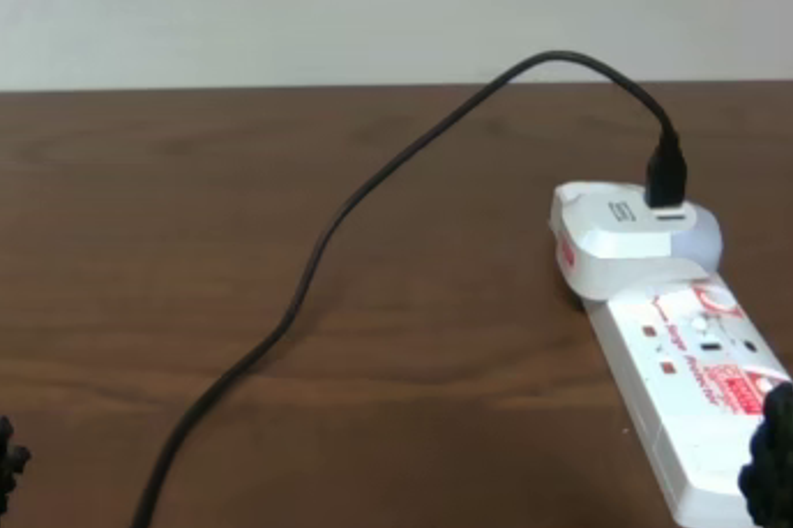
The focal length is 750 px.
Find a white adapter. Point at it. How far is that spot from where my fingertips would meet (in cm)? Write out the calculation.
Where the fingertips would meet: at (360, 474), depth ~ 9.5 cm
White adapter: at (695, 363), depth ~ 30.2 cm
Ahead = object depth - fingertip depth = 30.2 - 9.5 = 20.7 cm
Right of the fingertips ~ 13.5 cm
Down from the fingertips ~ 3.2 cm
Straight-line distance = sqrt(ahead**2 + right**2 + down**2) = sqrt(20.7**2 + 13.5**2 + 3.2**2) = 24.9 cm
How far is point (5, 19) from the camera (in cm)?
59.5
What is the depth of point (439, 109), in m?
0.581
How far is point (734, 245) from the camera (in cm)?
41.5
